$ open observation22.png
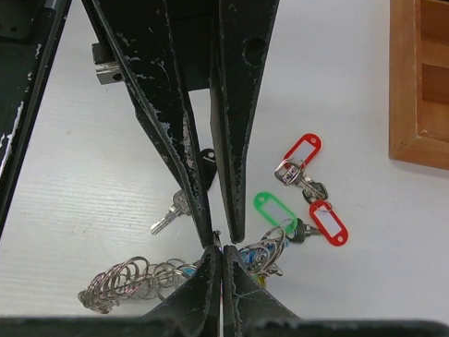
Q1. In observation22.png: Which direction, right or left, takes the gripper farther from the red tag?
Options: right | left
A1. left

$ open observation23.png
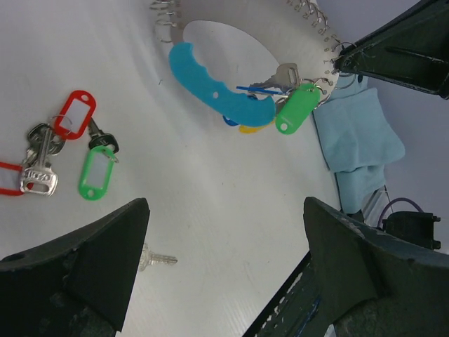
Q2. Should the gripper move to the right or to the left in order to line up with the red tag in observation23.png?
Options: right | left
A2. left

